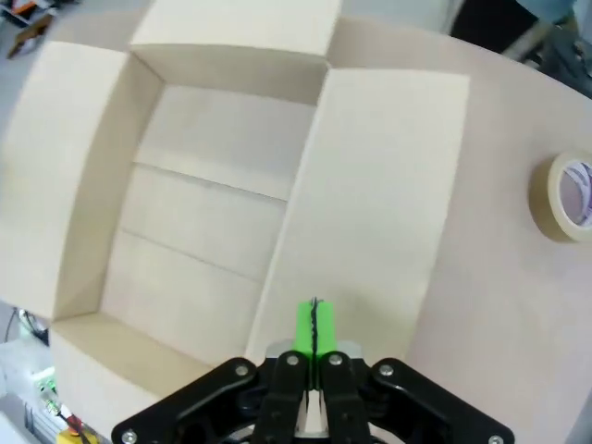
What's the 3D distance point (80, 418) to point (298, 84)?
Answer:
~49.3 centimetres
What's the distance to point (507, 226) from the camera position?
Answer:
Point (507, 226) sits about 33.4 centimetres away.
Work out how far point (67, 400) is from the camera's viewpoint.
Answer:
The depth is 31.1 centimetres.
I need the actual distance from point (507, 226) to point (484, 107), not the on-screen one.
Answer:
Around 15.0 centimetres.
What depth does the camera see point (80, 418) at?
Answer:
Maybe 30.9 centimetres.
